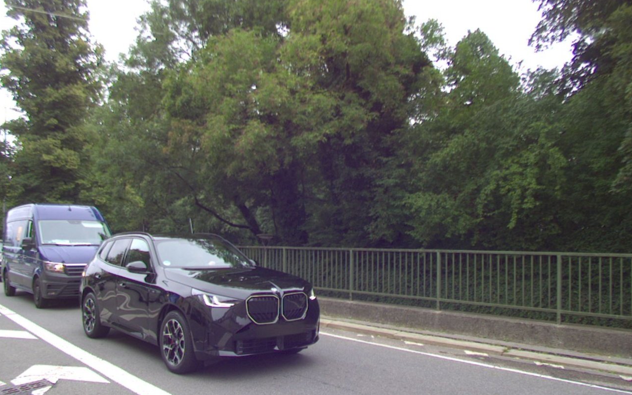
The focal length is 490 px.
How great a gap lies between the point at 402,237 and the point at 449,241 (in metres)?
1.68

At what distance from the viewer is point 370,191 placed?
16.1 metres

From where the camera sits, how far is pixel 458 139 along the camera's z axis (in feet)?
43.1

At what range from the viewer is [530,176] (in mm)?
11611

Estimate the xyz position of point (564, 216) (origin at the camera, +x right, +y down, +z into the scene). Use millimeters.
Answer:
(6214, 485, 12840)

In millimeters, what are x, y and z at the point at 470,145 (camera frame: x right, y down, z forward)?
(4059, -1312, 13502)

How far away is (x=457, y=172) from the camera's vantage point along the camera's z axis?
50.8ft

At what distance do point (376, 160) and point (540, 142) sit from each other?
477 cm

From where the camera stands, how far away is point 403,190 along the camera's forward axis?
15.5 m

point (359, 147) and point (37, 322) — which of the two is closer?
point (37, 322)

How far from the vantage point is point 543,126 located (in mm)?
12036

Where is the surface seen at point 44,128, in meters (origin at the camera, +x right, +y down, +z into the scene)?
(-18.48, -4.60, 32.81)

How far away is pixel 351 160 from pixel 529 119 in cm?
537

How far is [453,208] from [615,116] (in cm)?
431

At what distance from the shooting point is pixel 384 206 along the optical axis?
1524cm

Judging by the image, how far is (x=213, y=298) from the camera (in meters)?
5.47

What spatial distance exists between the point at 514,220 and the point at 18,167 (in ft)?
108

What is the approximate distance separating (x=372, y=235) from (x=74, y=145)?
1103 inches

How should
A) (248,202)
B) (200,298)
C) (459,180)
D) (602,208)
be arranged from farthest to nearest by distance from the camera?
(248,202), (459,180), (602,208), (200,298)

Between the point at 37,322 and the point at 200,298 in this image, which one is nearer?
the point at 200,298

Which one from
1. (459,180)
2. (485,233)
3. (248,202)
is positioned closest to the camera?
(485,233)

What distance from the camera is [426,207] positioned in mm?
13605

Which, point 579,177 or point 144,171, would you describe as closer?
point 579,177
